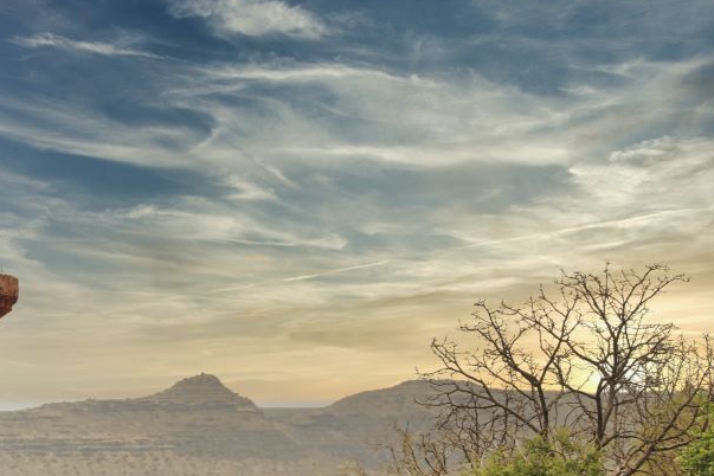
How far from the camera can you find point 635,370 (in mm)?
35424

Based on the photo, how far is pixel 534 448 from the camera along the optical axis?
26525 mm

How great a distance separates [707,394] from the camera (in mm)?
41050

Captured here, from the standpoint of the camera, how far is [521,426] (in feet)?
117

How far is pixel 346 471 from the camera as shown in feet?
128

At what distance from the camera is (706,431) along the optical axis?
25.9 meters

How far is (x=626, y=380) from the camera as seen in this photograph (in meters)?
34.2

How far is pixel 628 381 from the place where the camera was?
112 ft

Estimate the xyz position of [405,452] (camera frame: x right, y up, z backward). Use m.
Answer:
(1.37, -6.10, -34.92)

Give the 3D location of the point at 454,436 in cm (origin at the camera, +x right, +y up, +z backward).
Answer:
(285, -584, -3626)

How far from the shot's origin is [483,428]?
3664cm
